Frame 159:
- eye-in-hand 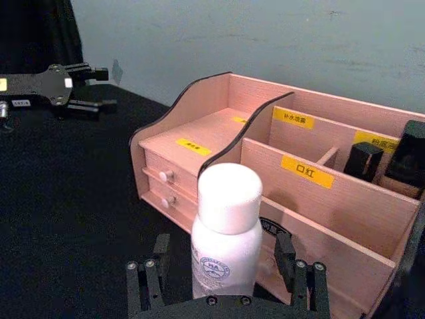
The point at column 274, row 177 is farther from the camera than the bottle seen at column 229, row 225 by 13.0 centimeters.
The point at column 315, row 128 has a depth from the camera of 28.2 centimeters.
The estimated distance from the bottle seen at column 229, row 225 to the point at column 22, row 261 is 24.9 centimeters.
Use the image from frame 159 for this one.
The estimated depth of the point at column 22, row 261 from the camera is 26.5 centimeters.
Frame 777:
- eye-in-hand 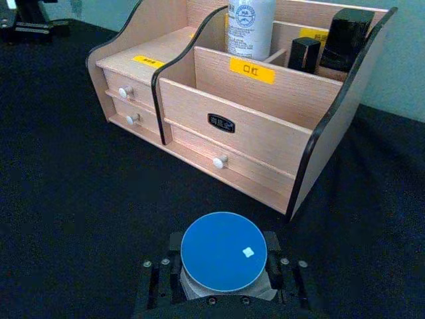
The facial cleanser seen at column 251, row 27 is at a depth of 24.1 centimeters.
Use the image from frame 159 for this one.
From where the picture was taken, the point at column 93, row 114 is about 33.0 centimeters away.
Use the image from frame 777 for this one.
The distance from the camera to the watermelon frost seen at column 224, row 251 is 13.9 centimeters.
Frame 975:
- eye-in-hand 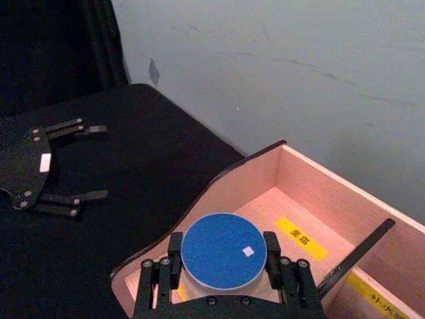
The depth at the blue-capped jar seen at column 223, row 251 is 14.1 centimeters.
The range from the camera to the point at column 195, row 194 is 39.7 centimeters.
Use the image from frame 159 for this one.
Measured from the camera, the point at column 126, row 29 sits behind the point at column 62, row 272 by 42.1 centimeters.
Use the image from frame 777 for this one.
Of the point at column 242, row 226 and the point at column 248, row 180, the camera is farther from the point at column 248, row 180.
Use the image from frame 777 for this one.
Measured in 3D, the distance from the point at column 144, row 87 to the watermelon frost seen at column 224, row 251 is 21.4 centimeters.
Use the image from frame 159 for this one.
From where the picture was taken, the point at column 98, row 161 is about 43.2 centimeters away.
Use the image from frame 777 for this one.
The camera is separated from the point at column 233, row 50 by 26.4 centimeters.
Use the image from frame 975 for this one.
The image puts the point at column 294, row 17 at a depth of 28.1 centimeters.
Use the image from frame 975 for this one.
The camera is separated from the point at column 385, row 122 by 24.5 centimeters.
